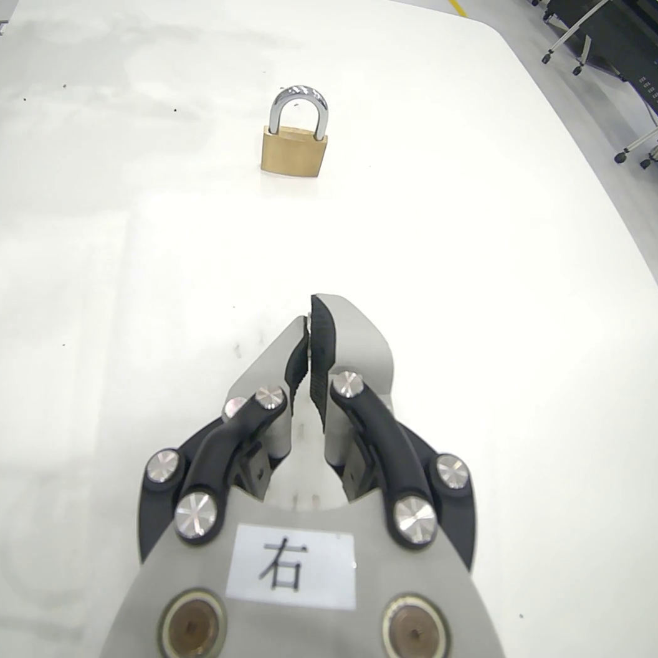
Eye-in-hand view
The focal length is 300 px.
### The brass padlock at (292,151): how long? I need it in centimetres. Reply in plain English.
Roughly 6.0 centimetres.

### Ignore everything else; how wide is the brass padlock at (292,151)? I need it in centimetres. Reply in plain English.
I'd say 4.1 centimetres.

### So how far away from us is the brass padlock at (292,151) in this picture? I need it in centimetres. Reply in plain English.
It's roughly 21.1 centimetres from the lens.

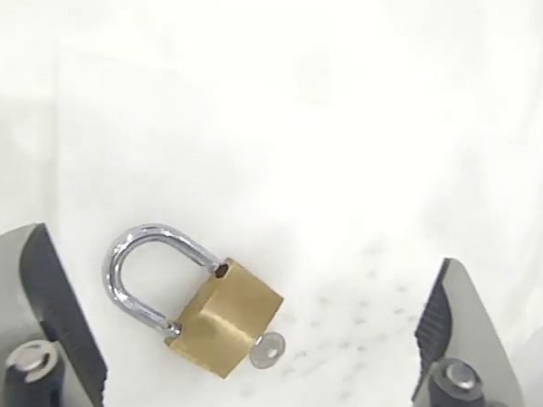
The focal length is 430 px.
### Ignore everything else; how wide is the padlock at (223,322)? I need it in centimetres. Reply in plain English.
I'd say 4.2 centimetres.

### So how far away from us is the padlock at (223,322) in this picture? I need it in centimetres. Reply in plain English.
It's roughly 17.5 centimetres from the lens.

